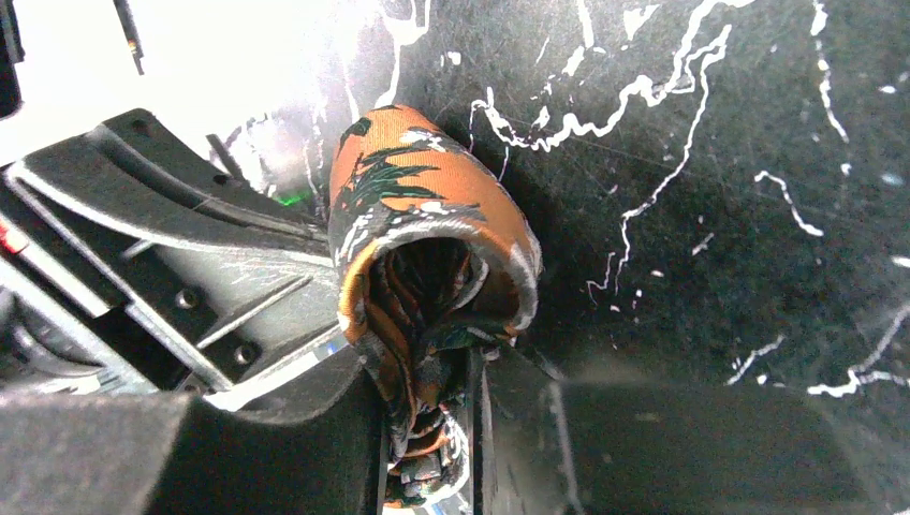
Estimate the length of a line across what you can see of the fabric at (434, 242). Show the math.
Real size ≈ 11.1 cm
Edge pixels: (419, 113), (462, 482)
Size in the image = sqrt((462 - 419)^2 + (482 - 113)^2) = 371 px
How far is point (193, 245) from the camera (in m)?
0.14
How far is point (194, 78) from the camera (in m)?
0.36
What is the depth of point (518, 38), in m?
0.10
